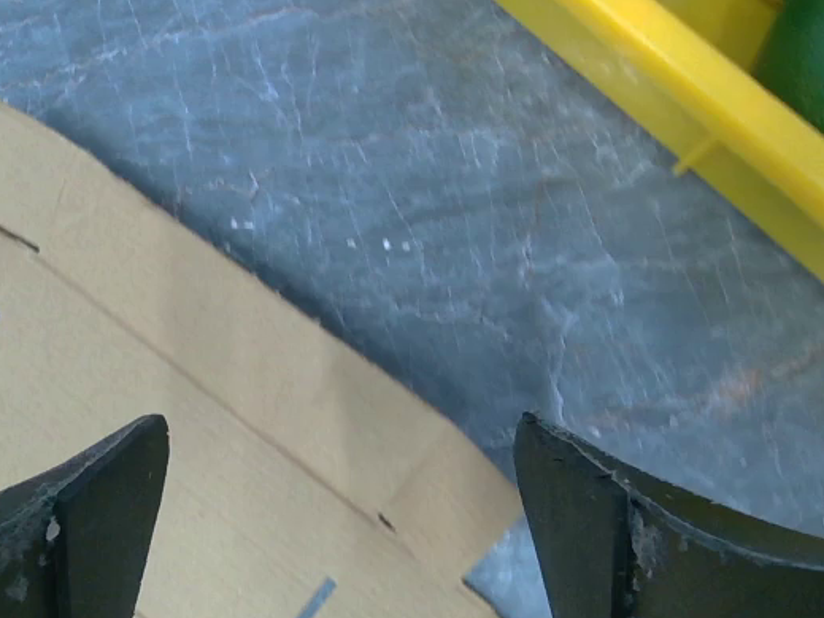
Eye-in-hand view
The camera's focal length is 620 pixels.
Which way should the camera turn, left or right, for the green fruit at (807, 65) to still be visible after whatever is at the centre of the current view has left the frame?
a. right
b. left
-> a
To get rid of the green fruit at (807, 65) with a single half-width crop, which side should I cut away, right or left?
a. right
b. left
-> a
